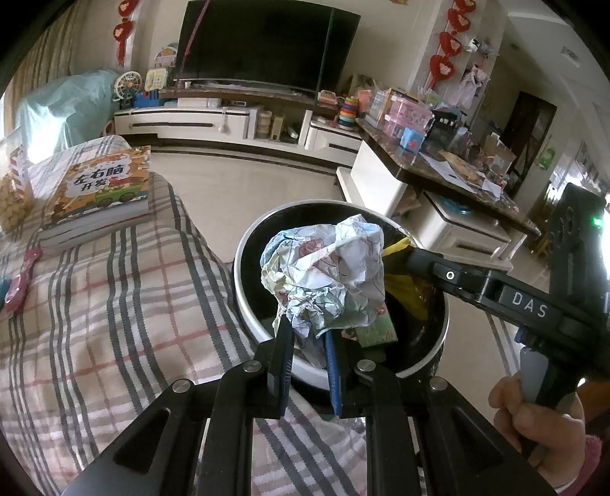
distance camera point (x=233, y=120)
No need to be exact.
Somewhere near 51 inches.

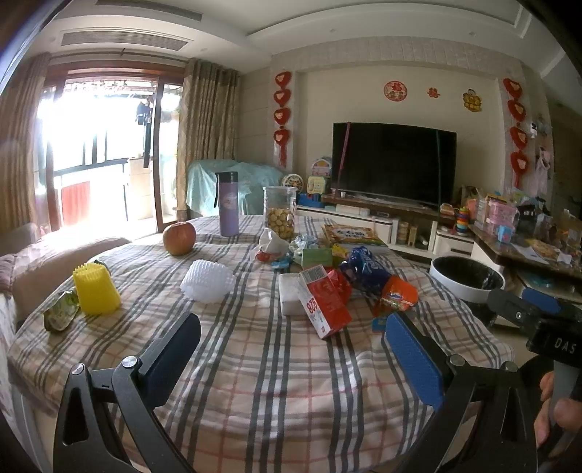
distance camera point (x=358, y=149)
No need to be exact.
Somewhere near 75 inches.

